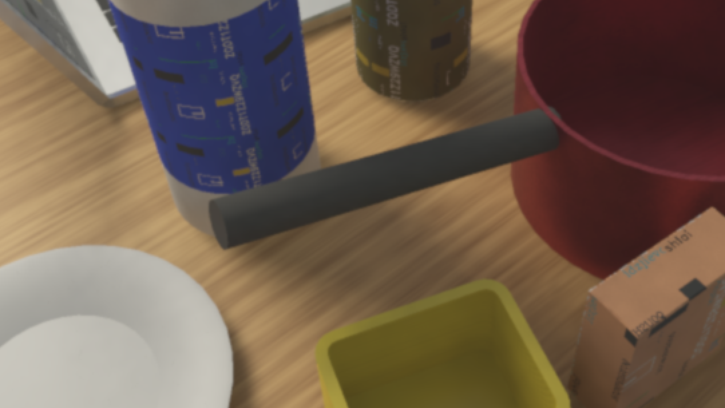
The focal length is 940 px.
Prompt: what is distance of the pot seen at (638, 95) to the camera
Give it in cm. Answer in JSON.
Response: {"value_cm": 57.8}

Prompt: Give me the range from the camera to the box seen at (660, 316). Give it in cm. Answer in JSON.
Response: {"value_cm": 38.5}

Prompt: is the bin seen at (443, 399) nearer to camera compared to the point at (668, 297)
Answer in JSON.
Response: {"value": false}

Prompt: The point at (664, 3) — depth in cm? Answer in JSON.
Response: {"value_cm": 54.5}

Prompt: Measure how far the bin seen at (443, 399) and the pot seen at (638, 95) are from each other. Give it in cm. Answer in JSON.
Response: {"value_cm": 24.0}

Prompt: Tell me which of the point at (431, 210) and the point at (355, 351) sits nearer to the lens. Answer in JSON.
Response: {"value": "point at (355, 351)"}

